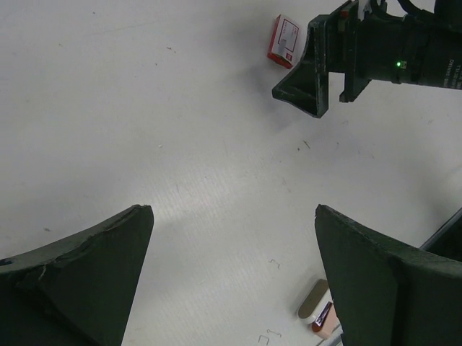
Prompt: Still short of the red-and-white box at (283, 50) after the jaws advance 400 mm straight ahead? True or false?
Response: false

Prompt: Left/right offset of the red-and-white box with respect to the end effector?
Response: 68 mm to the right

